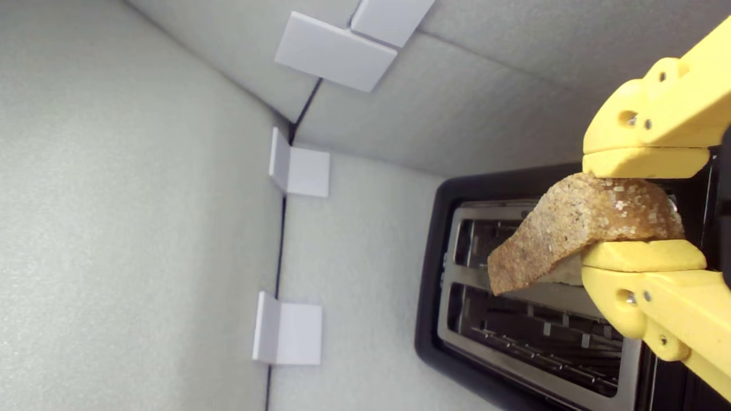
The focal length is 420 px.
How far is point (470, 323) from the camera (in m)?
0.485
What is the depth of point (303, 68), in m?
0.482
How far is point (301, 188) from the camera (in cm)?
59.0
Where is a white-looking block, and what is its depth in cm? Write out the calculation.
Pixel: (321, 49)
Edge pixels: (282, 36), (384, 71)
Span in pixels = sqrt((384 - 282)**2 + (71 - 36)**2) = 108 px
True span ~ 11.9 cm
Depth = focal length * true span / span in pixels = 420 * 11.9 / 108 = 46.3 cm
